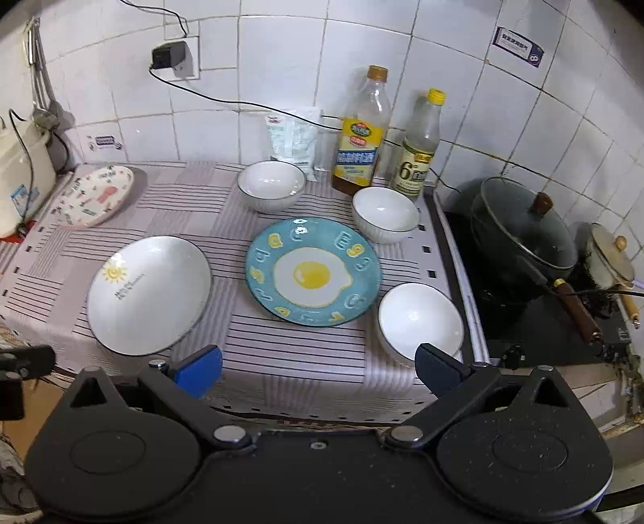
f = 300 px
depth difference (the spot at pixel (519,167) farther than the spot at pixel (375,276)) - 0.119 meters
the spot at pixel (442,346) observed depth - 0.347 meters
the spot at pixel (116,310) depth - 0.360 meters
